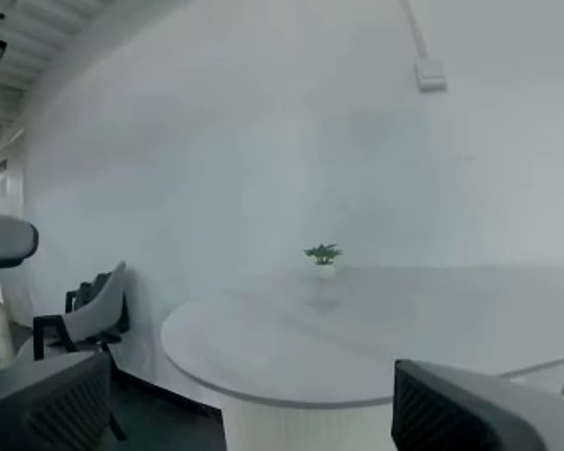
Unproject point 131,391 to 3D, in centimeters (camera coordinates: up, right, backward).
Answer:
(-91.4, -79.5, -106.0)

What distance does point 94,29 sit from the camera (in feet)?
4.007

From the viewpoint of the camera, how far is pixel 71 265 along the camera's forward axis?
4.193 ft

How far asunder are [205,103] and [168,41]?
471 millimetres

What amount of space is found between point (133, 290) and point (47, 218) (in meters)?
1.116

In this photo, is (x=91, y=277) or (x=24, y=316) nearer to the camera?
(x=91, y=277)

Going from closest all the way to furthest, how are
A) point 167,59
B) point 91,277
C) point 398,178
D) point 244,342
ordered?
point 244,342 → point 398,178 → point 167,59 → point 91,277

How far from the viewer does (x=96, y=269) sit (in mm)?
1175

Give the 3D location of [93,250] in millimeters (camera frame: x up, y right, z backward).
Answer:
(-138, -1064, -1183)

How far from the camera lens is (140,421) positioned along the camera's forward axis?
86.3cm

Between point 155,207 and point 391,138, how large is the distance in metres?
0.945

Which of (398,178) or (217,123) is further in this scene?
(217,123)

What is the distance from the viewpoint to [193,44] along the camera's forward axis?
3.068 feet

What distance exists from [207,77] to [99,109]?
2.567 feet

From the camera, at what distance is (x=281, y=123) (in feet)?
2.702

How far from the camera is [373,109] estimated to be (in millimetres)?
730

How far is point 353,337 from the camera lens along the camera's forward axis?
31.5 centimetres
